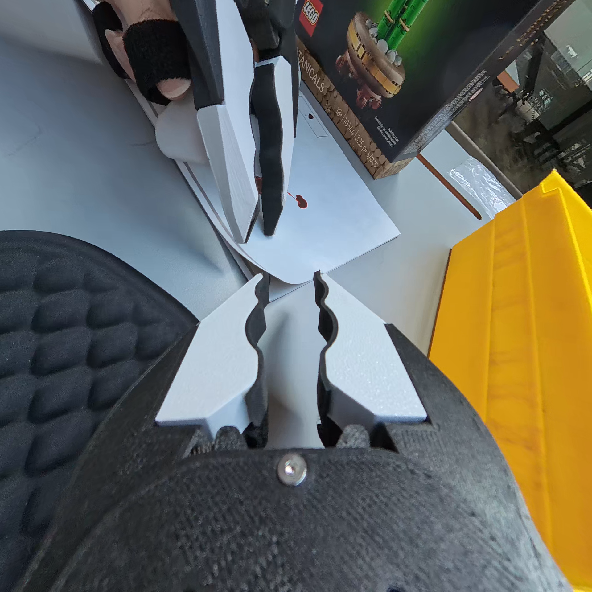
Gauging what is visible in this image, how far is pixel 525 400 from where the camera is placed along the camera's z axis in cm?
12.5

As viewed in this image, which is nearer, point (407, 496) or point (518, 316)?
point (407, 496)

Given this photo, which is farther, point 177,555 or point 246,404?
point 246,404

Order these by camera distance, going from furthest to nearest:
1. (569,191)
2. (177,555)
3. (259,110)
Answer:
(569,191) → (259,110) → (177,555)

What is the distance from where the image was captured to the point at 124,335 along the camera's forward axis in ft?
0.346

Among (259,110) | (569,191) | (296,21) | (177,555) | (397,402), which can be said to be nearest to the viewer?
(177,555)

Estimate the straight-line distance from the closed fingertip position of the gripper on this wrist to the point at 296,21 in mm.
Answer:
297

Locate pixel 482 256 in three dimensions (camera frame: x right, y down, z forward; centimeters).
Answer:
(17.4, -3.7, 23.3)

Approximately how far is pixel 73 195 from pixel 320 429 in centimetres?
18.9

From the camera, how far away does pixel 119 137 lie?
0.519 feet

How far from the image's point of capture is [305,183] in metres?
0.222

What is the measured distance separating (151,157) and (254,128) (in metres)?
0.070

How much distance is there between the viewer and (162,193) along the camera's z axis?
0.514 feet

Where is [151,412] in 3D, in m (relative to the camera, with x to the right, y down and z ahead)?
(-0.038, 0.030, 0.065)

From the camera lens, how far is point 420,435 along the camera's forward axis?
60 millimetres

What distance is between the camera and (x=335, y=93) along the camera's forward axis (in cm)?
26.6

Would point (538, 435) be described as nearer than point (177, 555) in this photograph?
No

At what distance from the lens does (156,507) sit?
45mm

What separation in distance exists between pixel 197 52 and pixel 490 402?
0.218 metres

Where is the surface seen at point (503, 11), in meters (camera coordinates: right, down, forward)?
(0.137, -0.187, 0.163)

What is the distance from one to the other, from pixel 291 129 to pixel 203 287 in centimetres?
11.8

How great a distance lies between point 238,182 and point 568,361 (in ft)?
0.601

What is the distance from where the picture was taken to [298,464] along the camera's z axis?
0.052 meters

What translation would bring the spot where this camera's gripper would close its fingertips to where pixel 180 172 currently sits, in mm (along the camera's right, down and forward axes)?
(-77, -71, 15)

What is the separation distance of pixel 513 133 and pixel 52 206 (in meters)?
5.413

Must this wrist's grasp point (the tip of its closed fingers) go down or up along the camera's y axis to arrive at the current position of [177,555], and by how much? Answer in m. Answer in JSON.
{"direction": "down", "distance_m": 0.055}

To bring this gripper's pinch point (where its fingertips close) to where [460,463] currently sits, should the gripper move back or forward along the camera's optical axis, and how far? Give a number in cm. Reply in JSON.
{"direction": "back", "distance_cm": 9.9}
